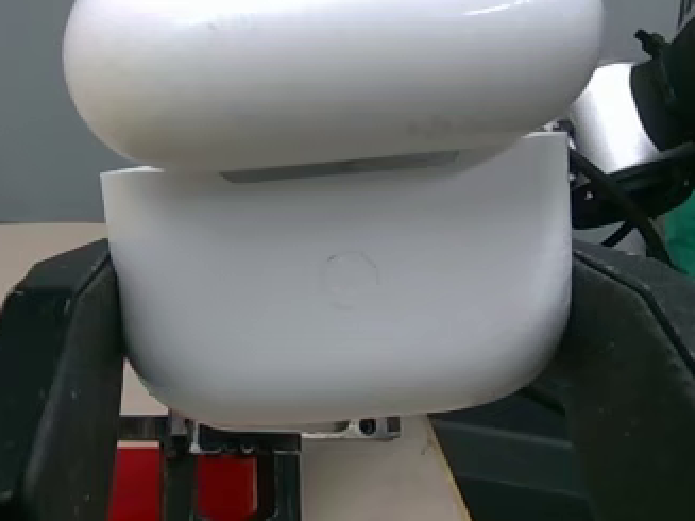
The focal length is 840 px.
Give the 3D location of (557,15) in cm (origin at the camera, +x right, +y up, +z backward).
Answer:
(1.9, 2.2, -7.6)

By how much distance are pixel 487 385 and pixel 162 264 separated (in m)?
0.036

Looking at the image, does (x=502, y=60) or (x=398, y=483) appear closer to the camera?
(x=502, y=60)

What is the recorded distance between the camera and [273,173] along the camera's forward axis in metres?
0.087

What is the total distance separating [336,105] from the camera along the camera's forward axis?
0.251ft

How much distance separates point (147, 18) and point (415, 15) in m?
0.024

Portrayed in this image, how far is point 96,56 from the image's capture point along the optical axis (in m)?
0.074

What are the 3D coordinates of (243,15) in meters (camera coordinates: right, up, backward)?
(-0.009, 0.022, -0.073)

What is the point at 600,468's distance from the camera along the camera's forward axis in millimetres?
86

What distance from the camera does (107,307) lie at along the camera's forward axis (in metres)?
0.088

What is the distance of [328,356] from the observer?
0.089 m

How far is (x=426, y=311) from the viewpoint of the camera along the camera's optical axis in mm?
90

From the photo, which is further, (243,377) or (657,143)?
(657,143)

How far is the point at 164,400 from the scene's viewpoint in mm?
93

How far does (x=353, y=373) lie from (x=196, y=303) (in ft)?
0.059

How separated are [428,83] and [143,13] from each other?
0.026m

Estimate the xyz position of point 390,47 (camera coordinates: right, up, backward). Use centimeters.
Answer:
(0.4, 1.9, -7.4)

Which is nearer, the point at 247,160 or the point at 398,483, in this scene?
the point at 247,160

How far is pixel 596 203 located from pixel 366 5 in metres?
0.319

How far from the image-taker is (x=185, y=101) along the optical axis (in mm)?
74
